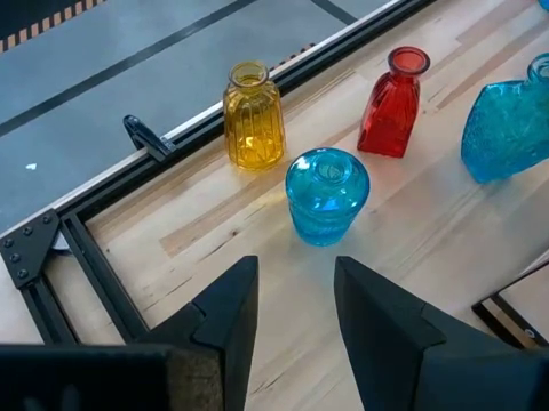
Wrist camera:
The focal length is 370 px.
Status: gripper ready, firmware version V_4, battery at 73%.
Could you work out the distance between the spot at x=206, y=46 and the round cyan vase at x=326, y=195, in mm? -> 1742
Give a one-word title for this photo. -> Glassware
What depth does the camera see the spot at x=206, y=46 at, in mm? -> 1809
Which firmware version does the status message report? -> The status message reports firmware version V_4.
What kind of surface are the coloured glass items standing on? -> A light wooden tabletop
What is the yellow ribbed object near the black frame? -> It is a yellow glass bottle or vase.
